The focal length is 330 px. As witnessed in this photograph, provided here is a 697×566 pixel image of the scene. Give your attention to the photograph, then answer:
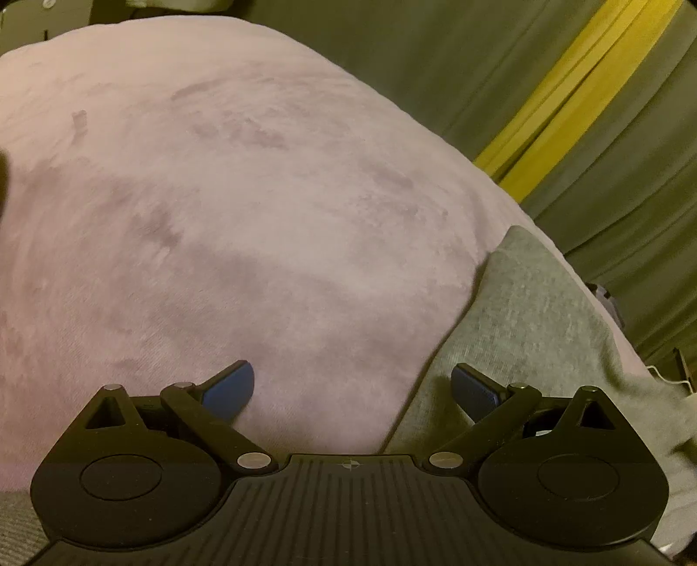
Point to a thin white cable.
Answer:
(683, 382)

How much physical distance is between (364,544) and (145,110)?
29.3cm

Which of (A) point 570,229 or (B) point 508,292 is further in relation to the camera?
(A) point 570,229

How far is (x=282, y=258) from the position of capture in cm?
18.1

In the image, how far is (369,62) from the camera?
2.949 ft

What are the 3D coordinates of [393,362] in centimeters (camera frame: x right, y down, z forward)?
(2.3, 4.1, 18.0)

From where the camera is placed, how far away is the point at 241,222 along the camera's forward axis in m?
0.181

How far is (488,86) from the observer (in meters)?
0.818

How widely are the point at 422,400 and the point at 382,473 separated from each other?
10.7 centimetres

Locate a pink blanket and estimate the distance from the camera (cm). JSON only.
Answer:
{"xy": [262, 196], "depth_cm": 19.9}

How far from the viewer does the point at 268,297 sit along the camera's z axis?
16.4 cm

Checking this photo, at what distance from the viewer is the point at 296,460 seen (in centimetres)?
6.2

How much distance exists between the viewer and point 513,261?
0.247 m

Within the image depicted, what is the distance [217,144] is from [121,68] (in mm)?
177

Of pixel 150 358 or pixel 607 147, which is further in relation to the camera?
pixel 607 147

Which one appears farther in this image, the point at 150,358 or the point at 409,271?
the point at 409,271

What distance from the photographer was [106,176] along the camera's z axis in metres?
0.147

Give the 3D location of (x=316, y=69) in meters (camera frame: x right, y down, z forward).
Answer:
(-0.051, -0.313, 0.380)

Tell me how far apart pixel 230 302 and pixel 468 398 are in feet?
0.389
